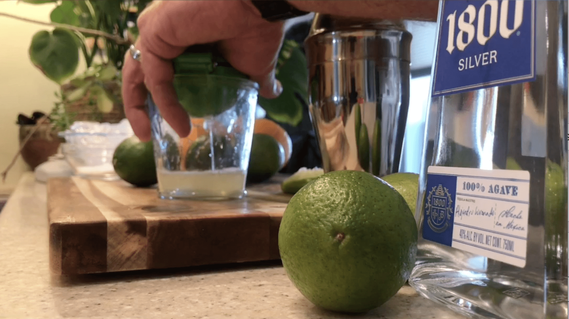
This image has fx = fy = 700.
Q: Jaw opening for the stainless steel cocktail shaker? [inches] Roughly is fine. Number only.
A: 4
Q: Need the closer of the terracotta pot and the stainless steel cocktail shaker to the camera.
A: stainless steel cocktail shaker
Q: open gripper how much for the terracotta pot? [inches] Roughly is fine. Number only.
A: 4
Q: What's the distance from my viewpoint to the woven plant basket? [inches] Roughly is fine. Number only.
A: 45
